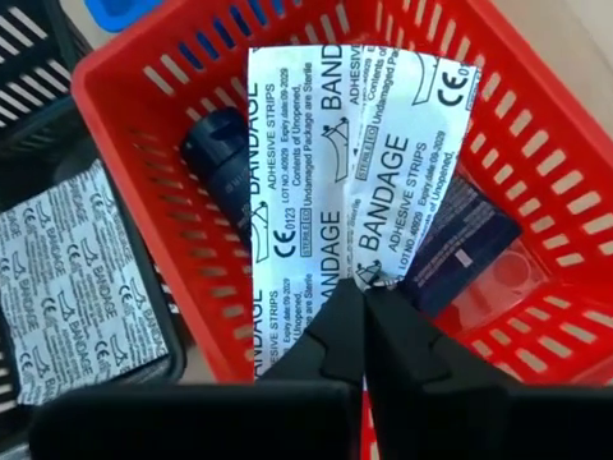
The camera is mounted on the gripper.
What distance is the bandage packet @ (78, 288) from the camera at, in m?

The bandage packet @ (78, 288) sits about 0.177 meters away.

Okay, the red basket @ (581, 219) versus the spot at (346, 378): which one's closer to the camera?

the spot at (346, 378)

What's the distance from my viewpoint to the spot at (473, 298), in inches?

It's about 5.7 inches away.

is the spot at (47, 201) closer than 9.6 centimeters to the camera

No.

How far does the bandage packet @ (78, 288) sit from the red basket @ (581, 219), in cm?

About 18.7 centimeters.

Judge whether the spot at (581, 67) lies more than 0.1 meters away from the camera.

Yes.

